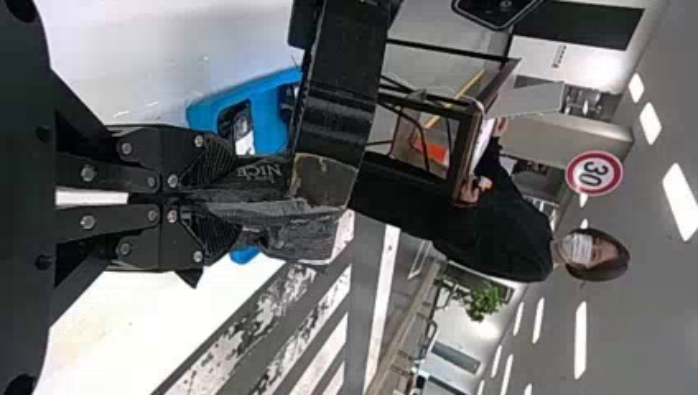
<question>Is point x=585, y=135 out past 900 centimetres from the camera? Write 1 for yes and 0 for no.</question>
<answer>0</answer>
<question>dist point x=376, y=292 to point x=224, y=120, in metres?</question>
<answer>Approximately 4.56 metres.</answer>
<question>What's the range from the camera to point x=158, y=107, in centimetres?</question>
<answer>39 centimetres, roughly.</answer>
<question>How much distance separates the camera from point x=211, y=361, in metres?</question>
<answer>Roughly 1.94 metres.</answer>
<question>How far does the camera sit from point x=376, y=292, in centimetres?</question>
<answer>Maybe 476 centimetres.</answer>
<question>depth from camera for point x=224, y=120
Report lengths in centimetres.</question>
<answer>Somewhere near 44 centimetres.</answer>
